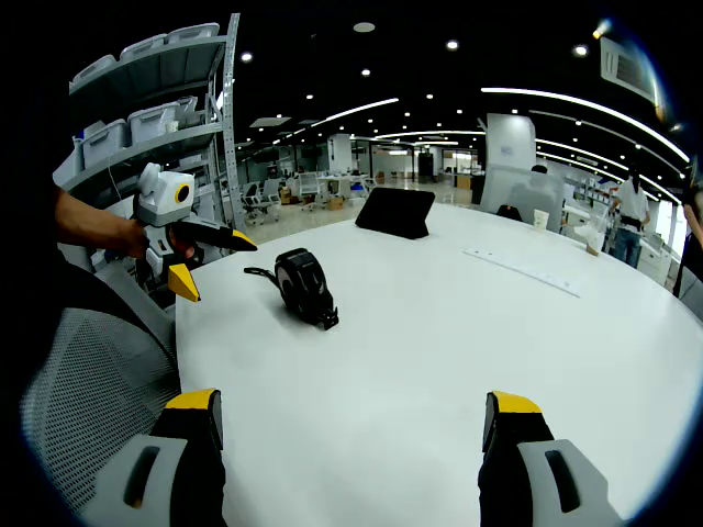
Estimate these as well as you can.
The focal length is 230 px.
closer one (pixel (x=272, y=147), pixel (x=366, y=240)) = pixel (x=366, y=240)
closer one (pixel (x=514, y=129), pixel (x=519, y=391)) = pixel (x=519, y=391)
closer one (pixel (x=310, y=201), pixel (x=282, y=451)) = pixel (x=282, y=451)
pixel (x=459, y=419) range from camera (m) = 0.16
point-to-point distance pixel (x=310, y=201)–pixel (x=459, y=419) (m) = 4.75
